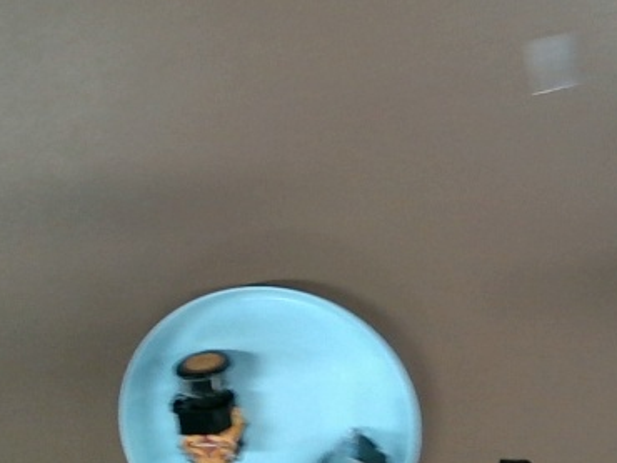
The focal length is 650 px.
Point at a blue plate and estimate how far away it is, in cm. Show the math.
Position in the image: (316, 377)
Endpoints: (120, 423), (419, 423)
Apparent span = 419 - 120 = 299 px
Physical span: about 18.6 cm
Distance = focal length * physical span / apparent span = 650 * 18.6 / 299 = 40.4 cm
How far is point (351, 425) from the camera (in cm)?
41.0
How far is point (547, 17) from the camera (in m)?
0.356
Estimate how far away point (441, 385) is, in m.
0.405
